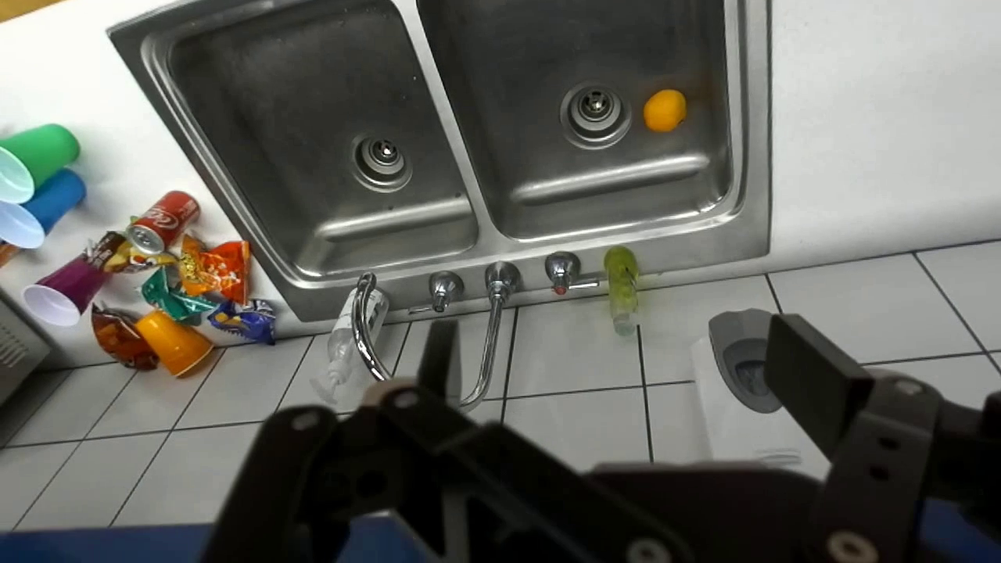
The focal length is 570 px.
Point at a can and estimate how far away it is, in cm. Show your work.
Position in the image: (154, 231)
Opposite edges: (136, 248), (189, 195)
Apparent span = sqrt((189 - 136)^2 + (248 - 195)^2) = 75 px
Real span ≈ 11.5 cm
Distance from the camera = focal length * real span / apparent span = 570 * 11.5 / 75 = 87.4 cm
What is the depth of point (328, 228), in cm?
107.1
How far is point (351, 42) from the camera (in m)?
0.866
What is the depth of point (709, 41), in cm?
76.5
